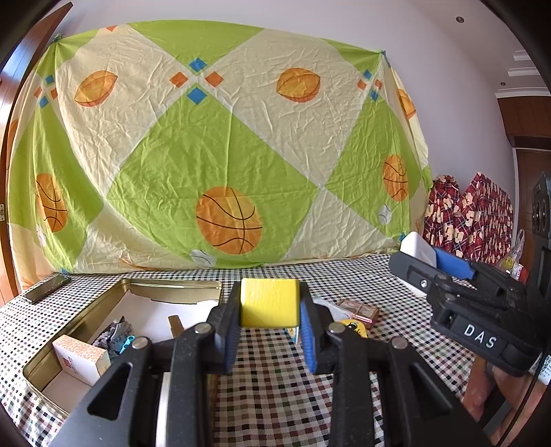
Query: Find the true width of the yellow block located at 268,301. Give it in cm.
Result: roughly 2.9 cm
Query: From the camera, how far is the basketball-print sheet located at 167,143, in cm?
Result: roughly 40.1 cm
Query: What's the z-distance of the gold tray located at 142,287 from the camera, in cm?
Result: roughly 32.5 cm
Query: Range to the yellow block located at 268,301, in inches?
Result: roughly 3.9 in
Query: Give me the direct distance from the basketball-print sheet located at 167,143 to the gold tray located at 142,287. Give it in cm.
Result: roughly 31.2 cm
